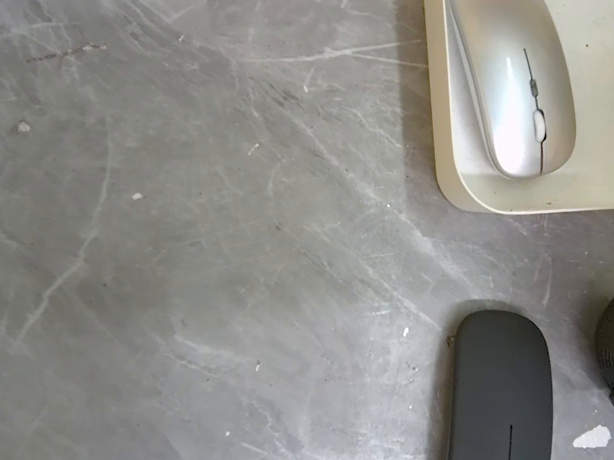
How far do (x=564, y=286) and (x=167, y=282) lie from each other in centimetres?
21.0

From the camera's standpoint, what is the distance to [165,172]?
0.714ft

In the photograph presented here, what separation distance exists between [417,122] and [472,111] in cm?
3.3

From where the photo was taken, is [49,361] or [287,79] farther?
[287,79]

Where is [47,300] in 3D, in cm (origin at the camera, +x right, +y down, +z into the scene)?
(-10.4, 2.8, 20.8)

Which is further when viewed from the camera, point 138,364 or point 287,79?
point 287,79

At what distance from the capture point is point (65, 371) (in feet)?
0.672

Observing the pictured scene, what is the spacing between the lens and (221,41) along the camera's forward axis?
0.227m

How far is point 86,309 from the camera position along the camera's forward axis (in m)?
0.208

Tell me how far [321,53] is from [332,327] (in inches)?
5.15

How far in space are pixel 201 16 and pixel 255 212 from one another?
0.299 feet

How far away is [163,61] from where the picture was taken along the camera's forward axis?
0.224 m

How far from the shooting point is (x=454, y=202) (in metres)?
0.217

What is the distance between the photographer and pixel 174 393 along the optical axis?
20.6 centimetres

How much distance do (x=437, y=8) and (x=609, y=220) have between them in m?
0.154

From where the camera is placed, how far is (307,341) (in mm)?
212

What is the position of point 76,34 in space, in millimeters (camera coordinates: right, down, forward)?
(-97, -80, 222)

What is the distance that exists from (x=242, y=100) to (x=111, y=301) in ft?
0.340

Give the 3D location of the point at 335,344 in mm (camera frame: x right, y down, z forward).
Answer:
(16, 53, 212)

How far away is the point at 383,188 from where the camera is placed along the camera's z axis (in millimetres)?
224
